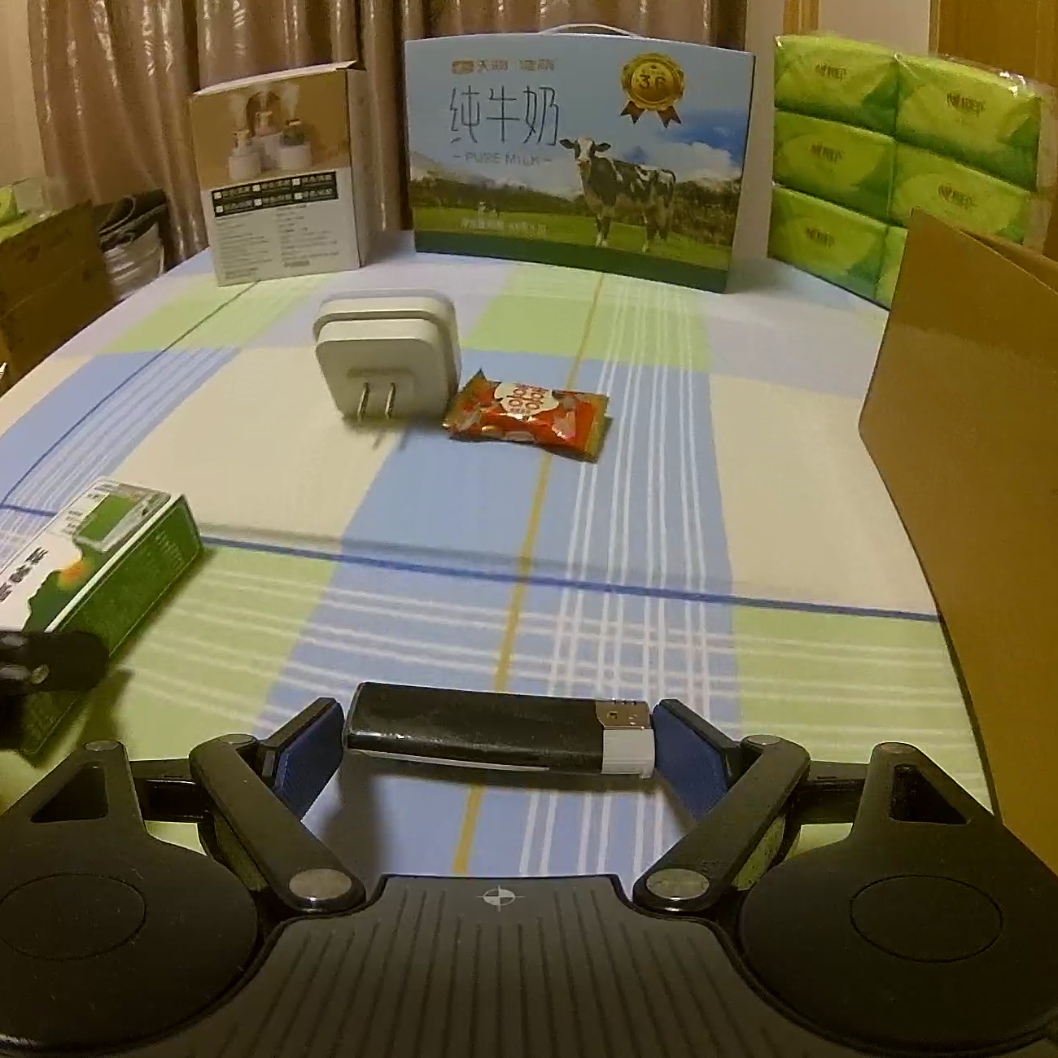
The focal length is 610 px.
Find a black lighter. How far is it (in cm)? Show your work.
Location: (500, 727)
Edges: (498, 770), (503, 692)
Apparent size = √((503 − 498)² + (770 − 692)²) = 78 px
Actual size ≈ 1.9 cm
Depth = focal length × actual size ÷ apparent size = 610 × 1.9 ÷ 78 = 14.9 cm
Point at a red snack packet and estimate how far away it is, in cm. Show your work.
Location: (529, 413)
Edges: (453, 402), (603, 429)
Apparent size = √((603 − 453)² + (429 − 402)²) = 152 px
Actual size ≈ 6.9 cm
Depth = focal length × actual size ÷ apparent size = 610 × 6.9 ÷ 152 = 27.7 cm
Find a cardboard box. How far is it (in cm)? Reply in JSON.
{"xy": [1021, 505], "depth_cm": 14.0}
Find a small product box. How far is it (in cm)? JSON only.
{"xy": [285, 176], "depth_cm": 39.2}
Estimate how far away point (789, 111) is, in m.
0.393
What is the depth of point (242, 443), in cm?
27.8
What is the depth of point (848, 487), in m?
0.248
